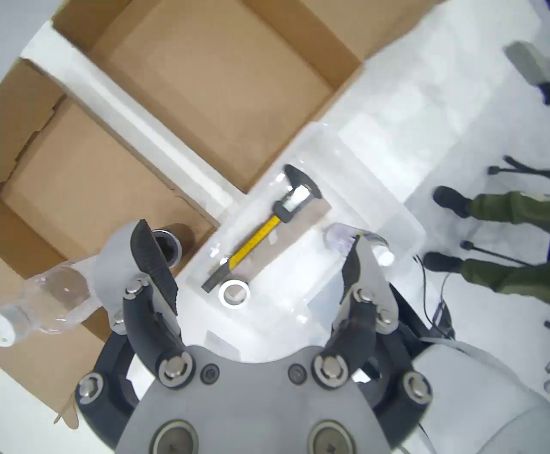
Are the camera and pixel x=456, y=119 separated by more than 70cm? No.
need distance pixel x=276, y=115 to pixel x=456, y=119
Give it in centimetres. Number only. 30.9
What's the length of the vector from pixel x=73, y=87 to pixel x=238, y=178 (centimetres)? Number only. 27.2
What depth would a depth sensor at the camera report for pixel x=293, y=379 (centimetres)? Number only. 5.9
